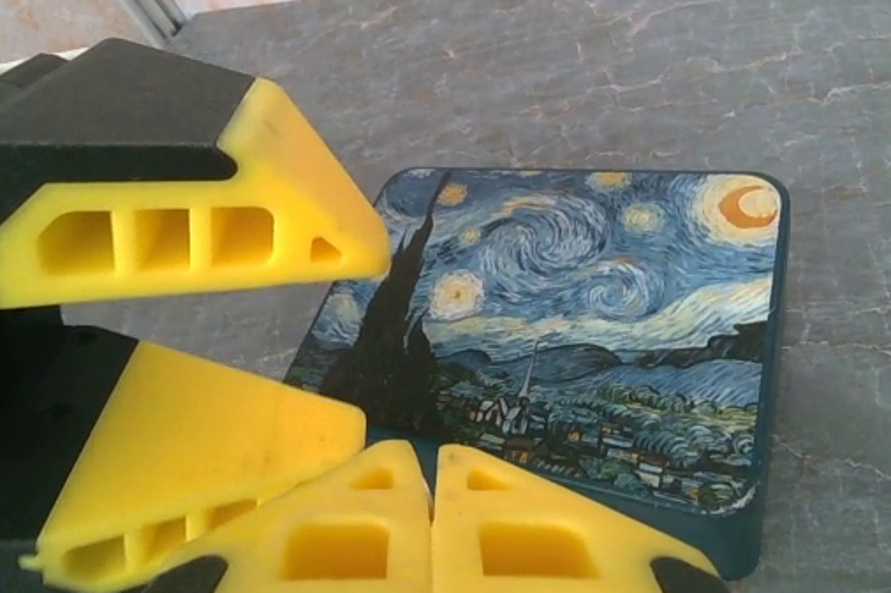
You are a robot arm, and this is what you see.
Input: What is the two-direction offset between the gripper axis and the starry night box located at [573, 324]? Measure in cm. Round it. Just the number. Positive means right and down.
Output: [5, 7]
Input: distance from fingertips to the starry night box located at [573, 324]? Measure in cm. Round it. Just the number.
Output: 16
